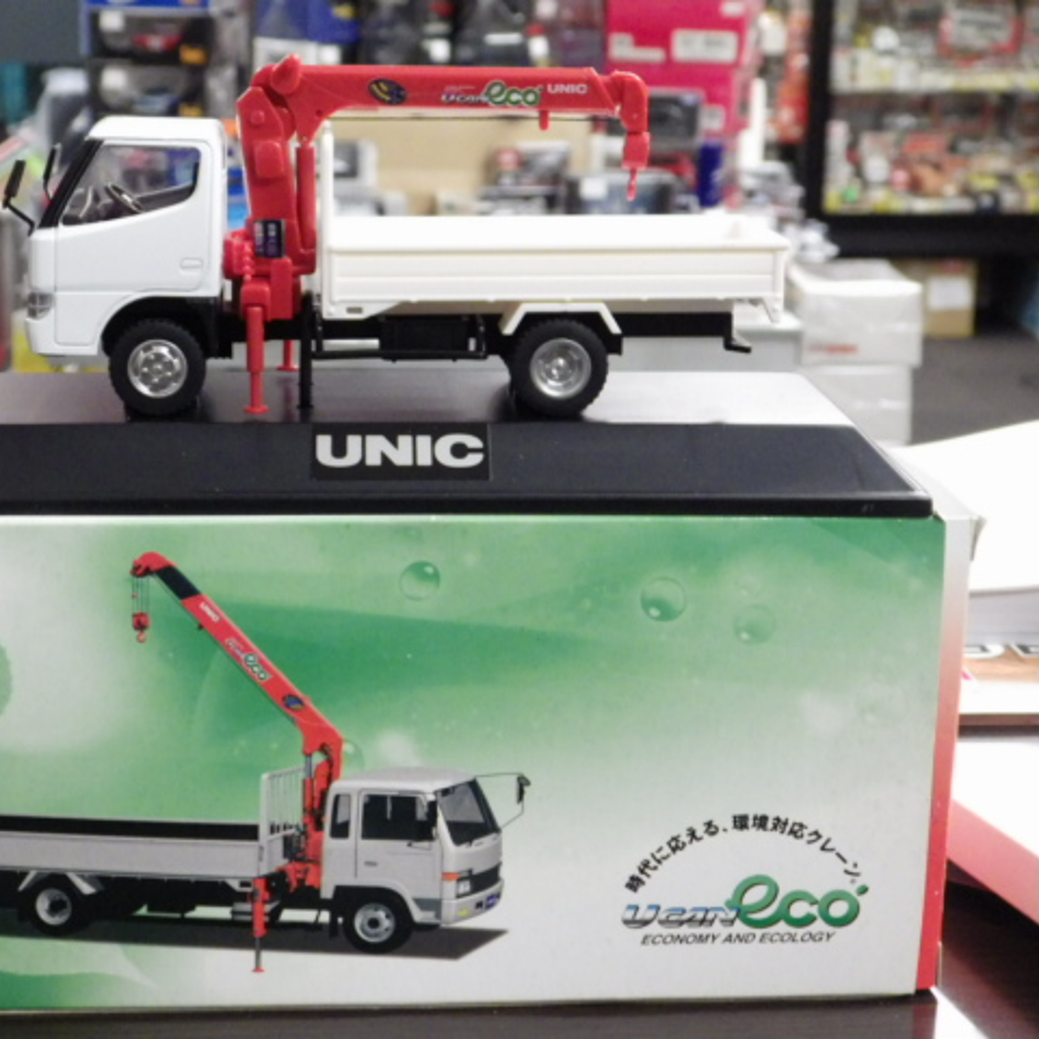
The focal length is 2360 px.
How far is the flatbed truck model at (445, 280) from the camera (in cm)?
48.4
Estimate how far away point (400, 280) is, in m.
0.46
